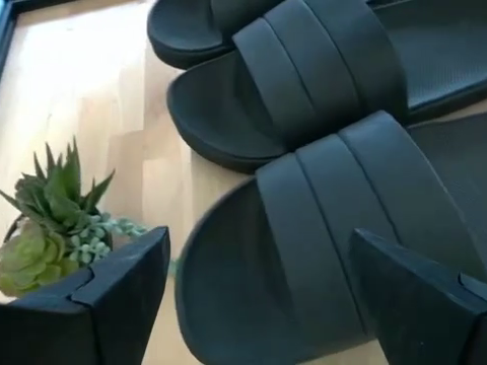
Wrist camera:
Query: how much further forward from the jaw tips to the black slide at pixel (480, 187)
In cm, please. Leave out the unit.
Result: 5.1
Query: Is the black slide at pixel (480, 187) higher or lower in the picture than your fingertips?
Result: higher
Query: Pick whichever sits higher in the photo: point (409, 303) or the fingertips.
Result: the fingertips
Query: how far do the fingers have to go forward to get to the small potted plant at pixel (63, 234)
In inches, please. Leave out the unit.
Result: 6.5
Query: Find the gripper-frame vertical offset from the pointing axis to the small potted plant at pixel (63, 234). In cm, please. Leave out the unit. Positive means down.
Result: +8.7
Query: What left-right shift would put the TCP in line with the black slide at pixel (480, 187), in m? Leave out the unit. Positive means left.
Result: -0.113
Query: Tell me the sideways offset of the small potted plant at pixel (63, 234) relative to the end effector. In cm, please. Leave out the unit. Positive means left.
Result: +15.7
